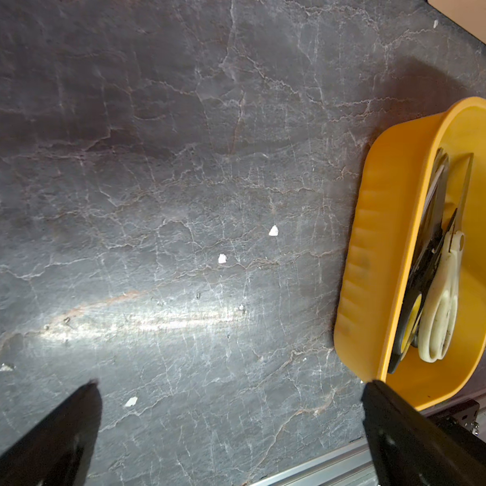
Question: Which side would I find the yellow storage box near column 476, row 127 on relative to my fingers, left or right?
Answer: right

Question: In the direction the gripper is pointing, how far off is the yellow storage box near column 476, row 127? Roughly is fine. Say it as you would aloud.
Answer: nineteen centimetres

